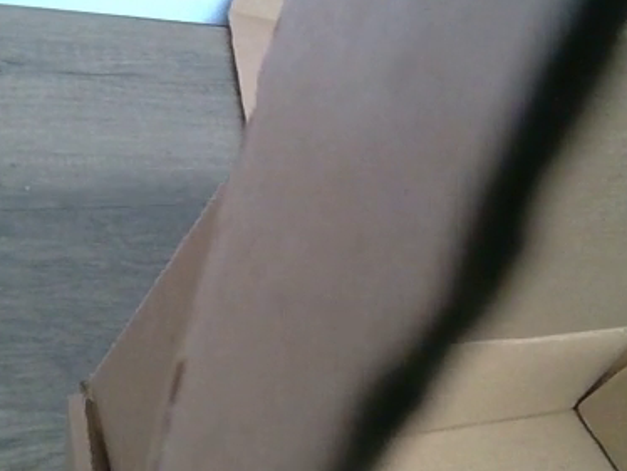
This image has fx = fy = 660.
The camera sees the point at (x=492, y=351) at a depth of 28.6 cm.
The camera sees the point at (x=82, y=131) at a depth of 39.2 cm.
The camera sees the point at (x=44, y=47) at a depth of 44.6 cm.
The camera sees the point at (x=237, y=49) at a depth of 51.7 cm.
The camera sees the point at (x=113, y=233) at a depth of 33.9 cm.
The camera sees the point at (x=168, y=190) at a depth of 37.8 cm.
